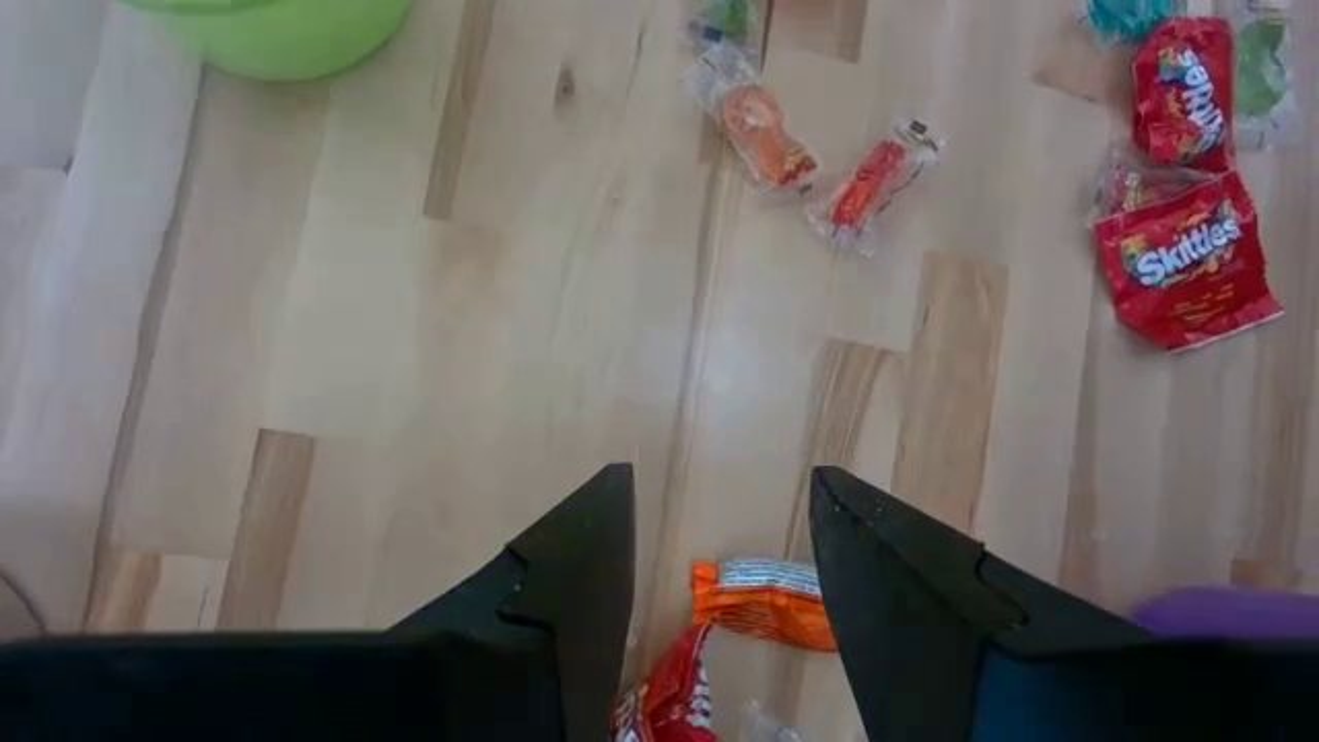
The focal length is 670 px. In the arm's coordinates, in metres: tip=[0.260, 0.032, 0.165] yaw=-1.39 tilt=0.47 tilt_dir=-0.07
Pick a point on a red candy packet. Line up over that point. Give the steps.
Red candy packet: pixel (1184, 69)
Where the gripper would land: (639, 466)
Gap right in the picture ≈ 0.253 m
Gap up in the picture ≈ 0.182 m
Picture right, in the arm's axes = (cos(yaw), sin(yaw)) = (cos(-1.39), sin(-1.39)) = (0.180, -0.984)
Picture up, in the arm's axes = (-sin(yaw), cos(yaw)) = (0.984, 0.180)
Move = gap right · picture right + gap up · picture up = 0.253 · (0.180, -0.984) + 0.182 · (0.984, 0.180) = (0.225, -0.216) m
New position = tip + move = (0.260, 0.032) + (0.225, -0.216) = (0.485, -0.184) m
Length of the move = √(0.225² + (-0.216)²) = 0.312 m
Lined up before the move (within 0.02 m)? 0.312 ≥ 0.02, so no
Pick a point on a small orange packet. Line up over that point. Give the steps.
Small orange packet: pixel (757, 596)
Where the gripper would land: (639, 466)
Gap right in the picture ≈ 0.045 m
Gap up in the picture ≈ -0.052 m
Picture right, in the arm's axes = (cos(yaw), sin(yaw)) = (cos(-1.39), sin(-1.39)) = (0.180, -0.984)
Picture up, in the arm's axes = (-sin(yaw), cos(yaw)) = (0.984, 0.180)
Move = gap right · picture right + gap up · picture up = 0.045 · (0.180, -0.984) + (-0.052) · (0.984, 0.180) = (-0.043, -0.054) m
New position = tip + move = (0.260, 0.032) + (-0.043, -0.054) = (0.217, -0.022) m
Length of the move = √((-0.043)² + (-0.054)²) = 0.069 m
Lined up before the move (within 0.02 m)? 0.069 ≥ 0.02, so no
